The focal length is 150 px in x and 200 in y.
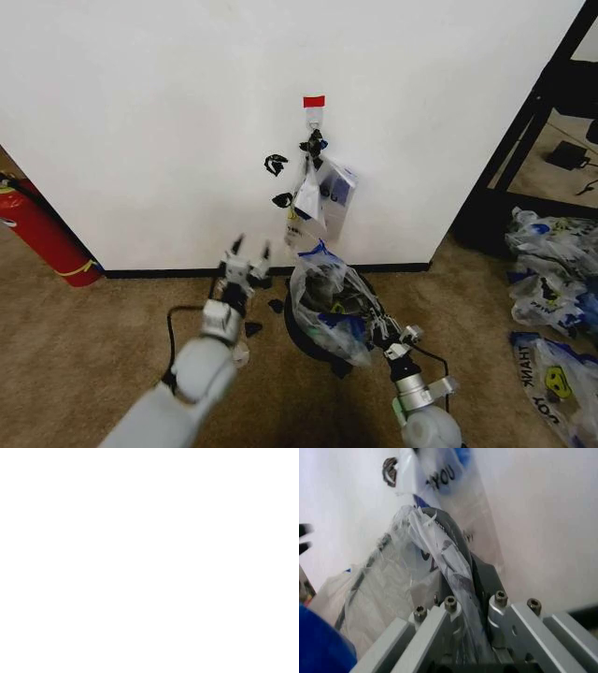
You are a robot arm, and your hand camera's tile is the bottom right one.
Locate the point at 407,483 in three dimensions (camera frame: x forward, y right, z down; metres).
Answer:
(0.335, -0.086, -0.128)

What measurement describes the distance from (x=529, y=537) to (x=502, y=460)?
0.503 feet

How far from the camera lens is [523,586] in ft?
1.352

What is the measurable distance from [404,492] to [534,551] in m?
0.332

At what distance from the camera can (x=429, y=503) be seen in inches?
13.11

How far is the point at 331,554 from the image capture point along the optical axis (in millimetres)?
651

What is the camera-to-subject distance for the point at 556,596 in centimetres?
39.0

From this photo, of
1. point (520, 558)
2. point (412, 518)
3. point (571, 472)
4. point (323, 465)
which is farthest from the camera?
point (323, 465)

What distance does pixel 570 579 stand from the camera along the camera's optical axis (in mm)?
369

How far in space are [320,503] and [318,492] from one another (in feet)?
0.108

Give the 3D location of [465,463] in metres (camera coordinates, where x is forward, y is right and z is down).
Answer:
(0.361, 0.046, -0.175)

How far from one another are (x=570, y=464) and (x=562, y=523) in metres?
0.092

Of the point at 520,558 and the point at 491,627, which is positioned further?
the point at 520,558

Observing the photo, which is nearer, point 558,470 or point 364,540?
point 558,470

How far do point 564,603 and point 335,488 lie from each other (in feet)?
2.543

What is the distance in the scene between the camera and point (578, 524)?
335 millimetres

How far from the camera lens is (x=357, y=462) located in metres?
0.484

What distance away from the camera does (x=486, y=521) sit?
0.395 m

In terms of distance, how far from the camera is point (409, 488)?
0.329 meters

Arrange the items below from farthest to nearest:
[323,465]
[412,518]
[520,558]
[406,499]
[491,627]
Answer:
1. [323,465]
2. [406,499]
3. [520,558]
4. [412,518]
5. [491,627]

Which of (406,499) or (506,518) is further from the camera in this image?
(406,499)

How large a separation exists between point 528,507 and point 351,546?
0.618 metres

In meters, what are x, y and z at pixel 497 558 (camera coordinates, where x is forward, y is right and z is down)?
(0.412, 0.139, -0.006)
